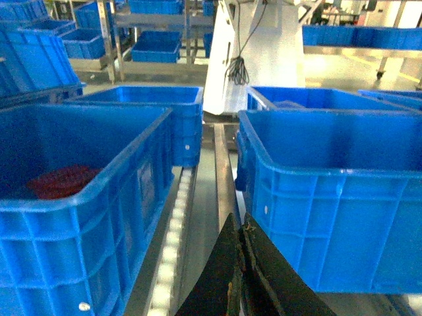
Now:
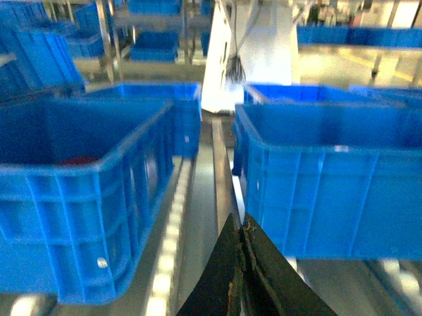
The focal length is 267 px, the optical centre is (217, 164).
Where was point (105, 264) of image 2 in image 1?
[87, 308]
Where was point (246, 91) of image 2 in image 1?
[250, 94]
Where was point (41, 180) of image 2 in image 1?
[5, 215]
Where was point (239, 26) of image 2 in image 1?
[243, 25]
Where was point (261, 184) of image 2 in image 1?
[270, 209]
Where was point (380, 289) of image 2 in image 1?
out of view
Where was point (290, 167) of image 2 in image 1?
[304, 192]
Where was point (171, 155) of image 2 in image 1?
[170, 164]
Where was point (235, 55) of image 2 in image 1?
[238, 56]
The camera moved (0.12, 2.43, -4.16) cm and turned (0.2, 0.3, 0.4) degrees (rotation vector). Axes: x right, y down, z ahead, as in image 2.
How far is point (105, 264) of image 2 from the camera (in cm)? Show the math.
In image 1: (87, 308)
Lens distortion: small
Without the rotation = (87, 308) rotated by (-0.2, -0.3, -0.4) degrees = (86, 310)
Disparity in y = 310 - 264 = 46 px
Pixels from centre = 310 - 164 = 146 px
Depth = (focal length * move down - pixels from centre * move ahead) / disparity = (267 * 2.43 - 146 * (-4.16)) / 46 = (648.81 - (-607.36)) / 46 = 1256.17 / 46 = 27.3 cm
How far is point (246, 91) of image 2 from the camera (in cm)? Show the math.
In image 1: (250, 94)
Lens distortion: small
Without the rotation = (250, 94) rotated by (-0.2, -0.3, -0.4) degrees = (248, 95)
Disparity in y = 95 - 91 = 4 px, too small to triangulate
Depth by eye ~ 89.3 cm
